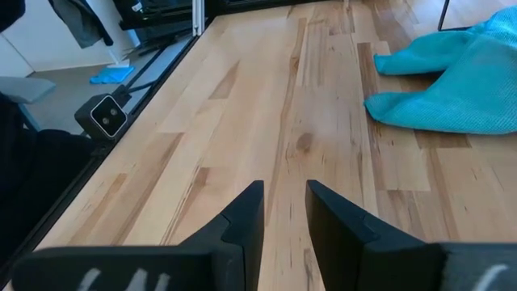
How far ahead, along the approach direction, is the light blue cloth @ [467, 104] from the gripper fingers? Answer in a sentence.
The remaining forward travel before the fingers are even with the light blue cloth @ [467, 104] is 0.153 meters.
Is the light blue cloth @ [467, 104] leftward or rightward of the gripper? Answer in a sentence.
In this image, the light blue cloth @ [467, 104] sits on the gripper's right.
